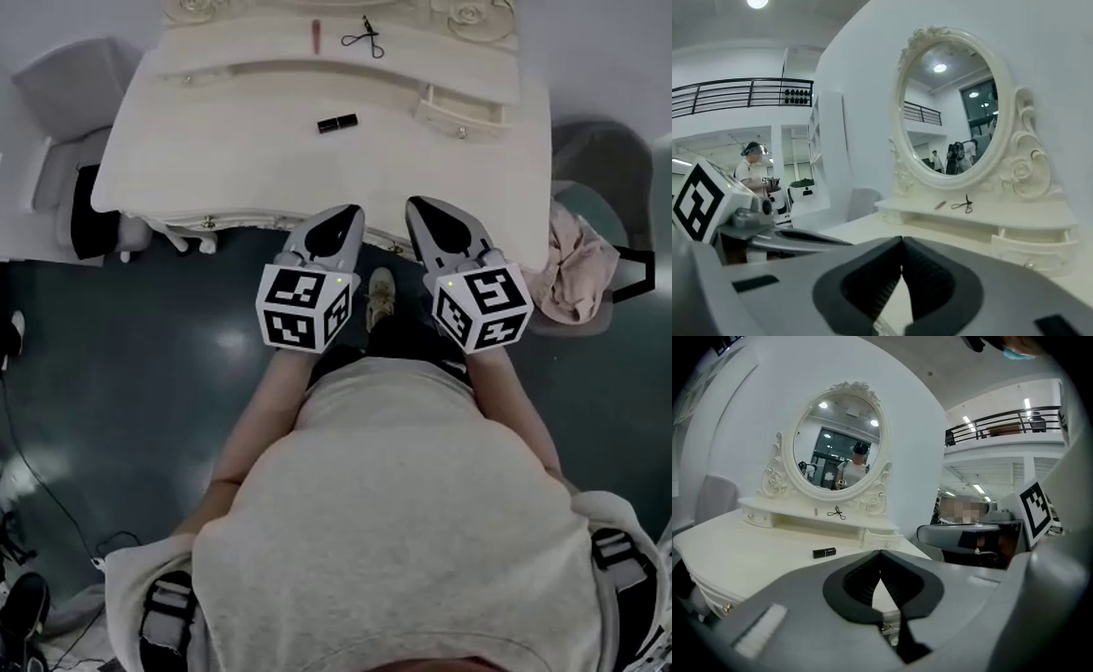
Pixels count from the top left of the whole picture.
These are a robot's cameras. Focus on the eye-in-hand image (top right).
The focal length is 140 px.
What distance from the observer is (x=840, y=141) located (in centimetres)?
135.3

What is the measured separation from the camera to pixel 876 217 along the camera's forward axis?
747 mm

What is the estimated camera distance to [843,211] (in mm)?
1282

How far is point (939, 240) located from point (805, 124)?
11.653 feet

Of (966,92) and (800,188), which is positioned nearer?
(966,92)

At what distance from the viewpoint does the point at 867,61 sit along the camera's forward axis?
3.158ft

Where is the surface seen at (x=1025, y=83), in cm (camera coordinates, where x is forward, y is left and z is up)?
(24.5, -41.0, 25.8)

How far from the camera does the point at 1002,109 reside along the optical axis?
28.8cm

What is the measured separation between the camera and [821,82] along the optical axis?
2.370 meters

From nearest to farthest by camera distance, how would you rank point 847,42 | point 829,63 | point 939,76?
point 939,76
point 847,42
point 829,63

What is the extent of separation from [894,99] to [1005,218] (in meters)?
0.675

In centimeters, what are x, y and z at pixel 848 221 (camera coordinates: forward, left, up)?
(123.7, 31.6, -47.8)

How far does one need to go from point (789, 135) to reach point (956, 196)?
4453mm

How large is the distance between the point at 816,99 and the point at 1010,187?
5.599ft

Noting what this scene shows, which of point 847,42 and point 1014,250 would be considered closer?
point 1014,250

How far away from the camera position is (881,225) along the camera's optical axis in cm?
61.4

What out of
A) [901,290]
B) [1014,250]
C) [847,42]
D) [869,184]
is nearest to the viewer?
[1014,250]

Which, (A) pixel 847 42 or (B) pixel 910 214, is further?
(A) pixel 847 42

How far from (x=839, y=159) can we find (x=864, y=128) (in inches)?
17.59

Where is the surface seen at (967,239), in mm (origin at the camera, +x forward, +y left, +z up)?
(342, -247, -218)

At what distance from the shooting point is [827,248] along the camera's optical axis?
0.118m

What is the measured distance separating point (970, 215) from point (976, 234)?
0.101 meters

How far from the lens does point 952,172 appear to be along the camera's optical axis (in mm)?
492
